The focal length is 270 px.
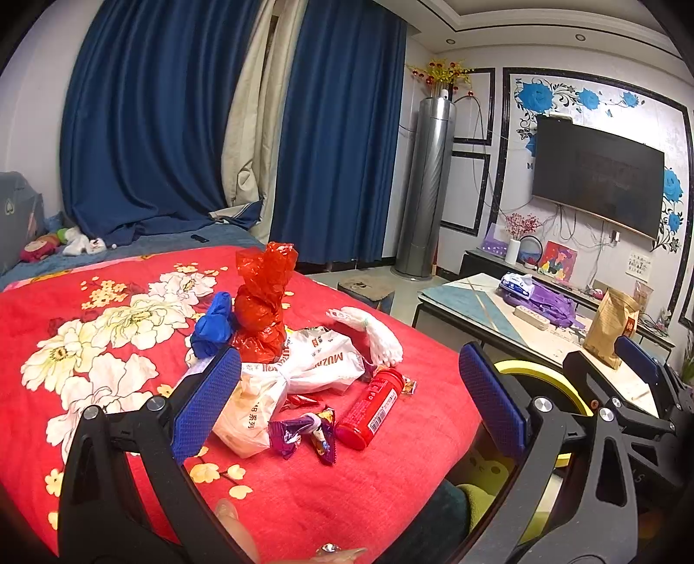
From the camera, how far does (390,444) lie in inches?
8.32

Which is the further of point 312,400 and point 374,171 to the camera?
point 374,171

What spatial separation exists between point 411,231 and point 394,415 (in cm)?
233.8

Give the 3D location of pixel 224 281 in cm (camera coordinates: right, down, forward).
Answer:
(-24.4, 1.0, 49.4)

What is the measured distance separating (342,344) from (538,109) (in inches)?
103.18

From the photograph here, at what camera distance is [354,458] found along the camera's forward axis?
190mm

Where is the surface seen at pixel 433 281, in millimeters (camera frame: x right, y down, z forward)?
(849, 51, 2536)

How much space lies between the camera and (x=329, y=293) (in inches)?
20.18

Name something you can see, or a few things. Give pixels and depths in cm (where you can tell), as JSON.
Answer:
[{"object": "blue crumpled bag", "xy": [213, 326], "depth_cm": 22.3}, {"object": "red flowered bedspread", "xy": [108, 303]}, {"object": "white plastic bag", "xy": [295, 372], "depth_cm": 22.6}, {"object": "white glove", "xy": [372, 334], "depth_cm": 33.0}, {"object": "red tube", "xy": [369, 408], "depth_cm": 22.0}, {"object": "knotted red plastic bag", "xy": [262, 303], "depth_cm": 23.7}]

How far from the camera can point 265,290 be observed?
9.07 inches

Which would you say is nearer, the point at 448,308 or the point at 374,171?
the point at 448,308

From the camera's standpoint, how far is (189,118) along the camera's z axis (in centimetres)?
122.8

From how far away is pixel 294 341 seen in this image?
10.03 inches

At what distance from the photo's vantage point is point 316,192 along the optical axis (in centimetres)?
196.9

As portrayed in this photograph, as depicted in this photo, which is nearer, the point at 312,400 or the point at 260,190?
the point at 312,400

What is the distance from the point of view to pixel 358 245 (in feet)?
7.97

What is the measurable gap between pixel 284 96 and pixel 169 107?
31.11 inches

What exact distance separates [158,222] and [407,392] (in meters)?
1.53
